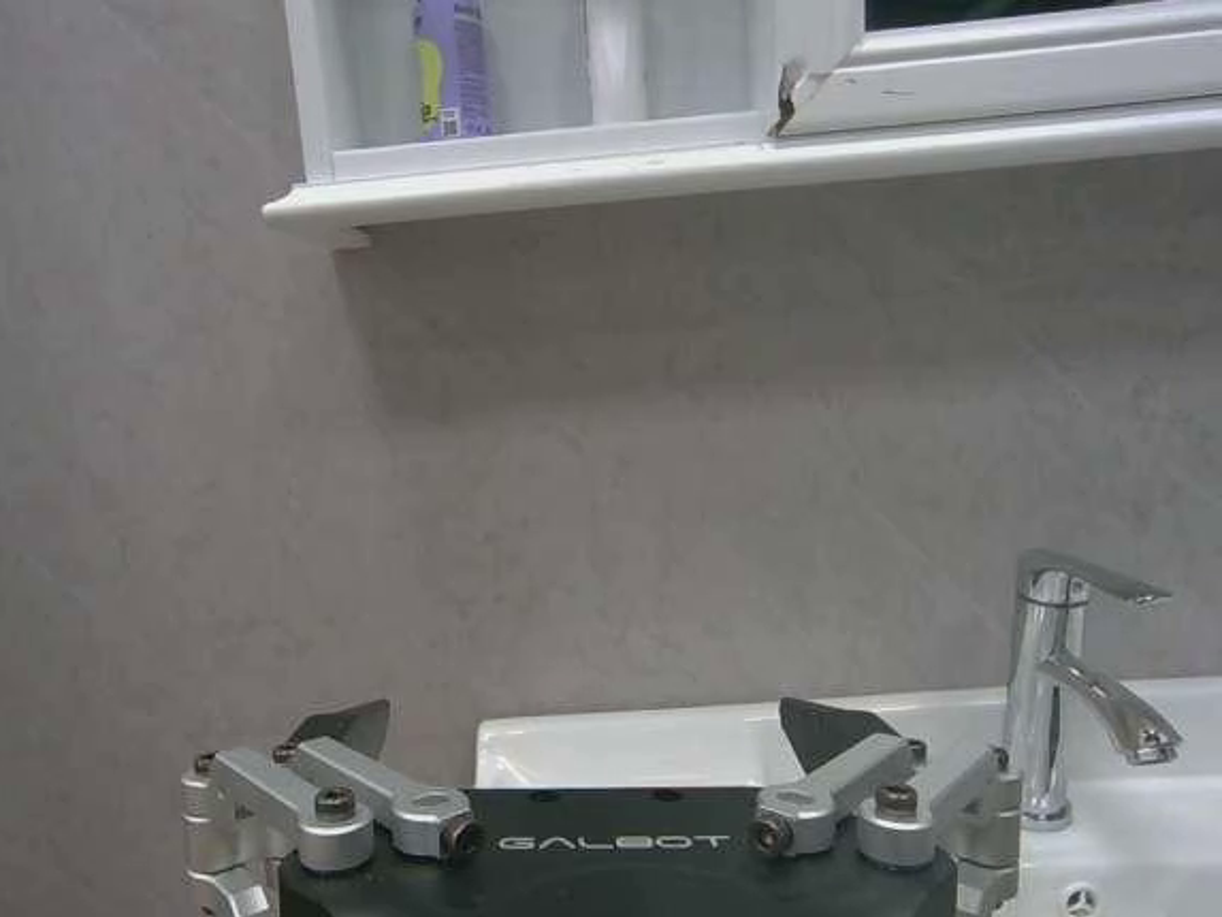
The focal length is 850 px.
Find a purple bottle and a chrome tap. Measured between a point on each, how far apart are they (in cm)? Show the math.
Purple bottle: at (457, 101), depth: about 52.5 cm
Chrome tap: at (1054, 581), depth: about 53.5 cm
Difference across the image: about 48.4 cm
Depth difference = 53.5 - 52.5 = 1.0 cm
Straight-line distance = sqrt(difference across the image^2 + depth difference^2) = sqrt(48.4^2 + 1.0^2) = 48.4 cm
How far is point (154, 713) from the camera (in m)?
0.699
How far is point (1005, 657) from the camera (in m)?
0.647
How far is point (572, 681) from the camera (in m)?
0.667
